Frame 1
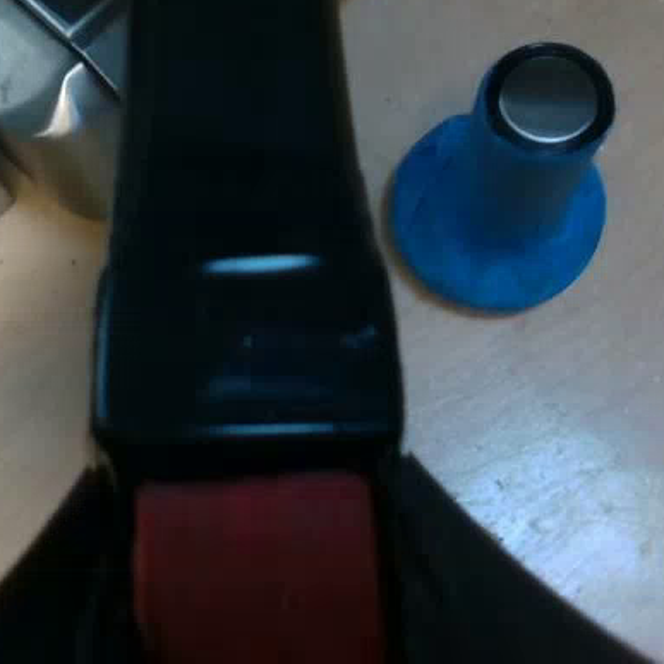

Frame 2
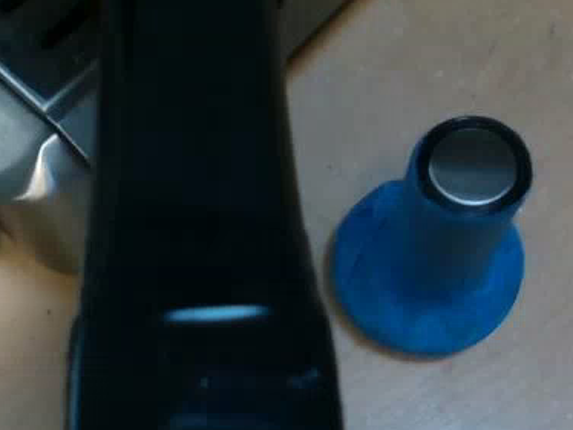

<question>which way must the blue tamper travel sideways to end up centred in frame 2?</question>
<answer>left</answer>
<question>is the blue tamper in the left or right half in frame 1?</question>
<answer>right</answer>
